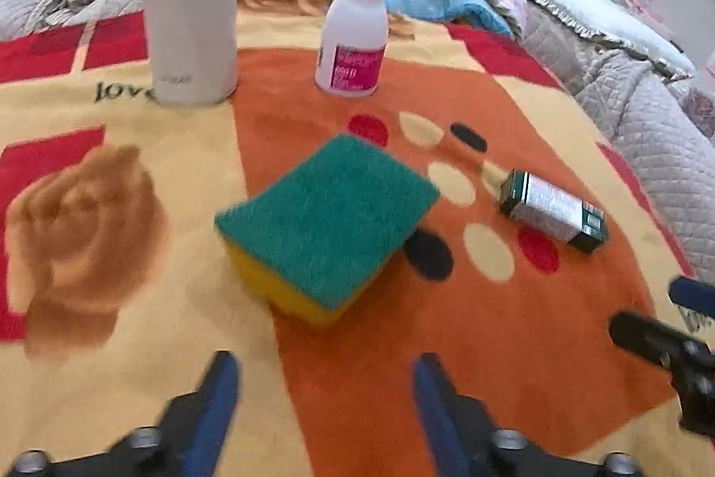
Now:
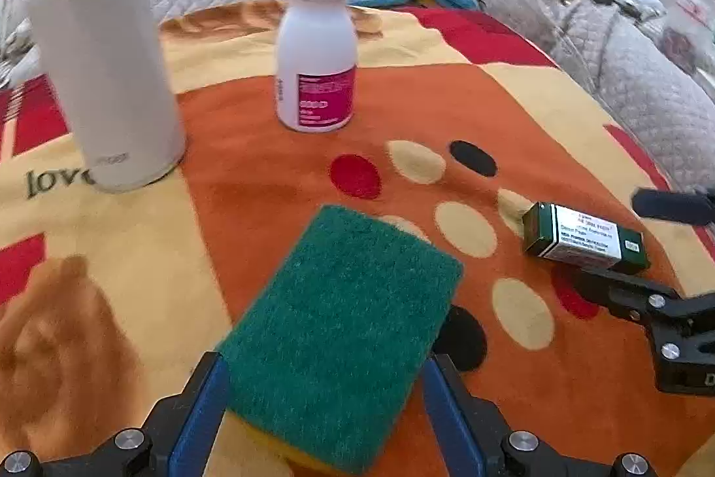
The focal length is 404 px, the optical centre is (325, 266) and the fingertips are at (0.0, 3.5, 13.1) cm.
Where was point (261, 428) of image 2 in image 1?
[259, 258]
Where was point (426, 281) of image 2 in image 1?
[408, 193]
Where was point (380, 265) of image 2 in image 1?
[375, 173]
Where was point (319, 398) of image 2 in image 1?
[309, 246]
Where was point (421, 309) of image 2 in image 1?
[401, 209]
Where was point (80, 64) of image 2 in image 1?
out of view
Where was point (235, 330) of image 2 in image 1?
[252, 200]
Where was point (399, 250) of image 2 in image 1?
[390, 167]
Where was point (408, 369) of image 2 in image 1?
[384, 247]
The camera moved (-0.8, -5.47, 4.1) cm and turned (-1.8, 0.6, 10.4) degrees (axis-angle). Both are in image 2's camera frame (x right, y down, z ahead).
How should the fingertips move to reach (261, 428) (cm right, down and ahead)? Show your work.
Same point in image 1: (259, 258)
Lens distortion: small
Corrected for the turn = (259, 258) rotated by (1.8, -0.6, -10.4) degrees = (253, 258)
Parallax in y = 258 - 428 = -170 px
Pixels from centre = 258 - 266 = -8 px
Depth = (focal length * move down - pixels from centre * move ahead) / parallax = (404 * (-5.47) - (-8) * 4.1) / (-170) = (-2209.88 - (-32.8)) / (-170) = -2177.08 / (-170) = 12.8 cm
Right of the camera ~ -2.2 cm
Down from the camera ~ 5.5 cm
From the fingertips = (right, down, depth) - fingertips = (-2.2, 5.5, 12.8) - (0.0, 3.5, 13.1) = (-2.2, 2.0, -0.3) cm
Between the fingers? no
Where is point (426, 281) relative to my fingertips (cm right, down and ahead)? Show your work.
Same point in image 1: (408, 193)
Lens distortion: small
Corrected for the turn = (408, 193) rotated by (1.8, -0.6, -10.4) degrees = (388, 167)
Parallax in y = 167 - 281 = -114 px
Pixels from centre = 167 - 266 = -99 px
Depth = (focal length * move down - pixels from centre * move ahead) / parallax = (404 * (-5.47) - (-99) * 4.1) / (-114) = (-2209.88 - (-405.9)) / (-114) = -1803.98 / (-114) = 15.8 cm
Right of the camera = (x - centre x) * depth / focal length = (426 - 325) * 15.8 / 404 = 4.0 cm
Down from the camera = (y - centre y) * depth / focal length = (281 - 266) * 15.8 / 404 = 0.6 cm
From the fingertips = (right, down, depth) - fingertips = (4.0, 0.6, 15.8) - (0.0, 3.5, 13.1) = (4.0, -2.9, 2.7) cm
Between the fingers? no
